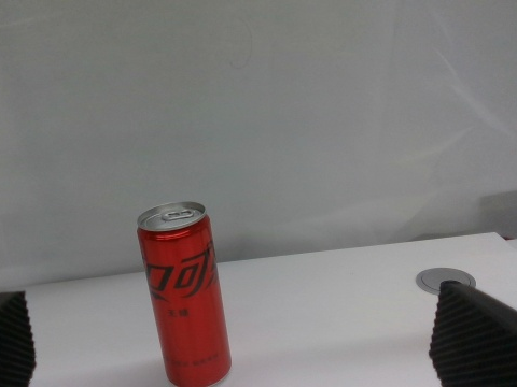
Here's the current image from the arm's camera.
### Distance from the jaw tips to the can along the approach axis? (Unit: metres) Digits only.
0.212

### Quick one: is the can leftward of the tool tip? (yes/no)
Yes

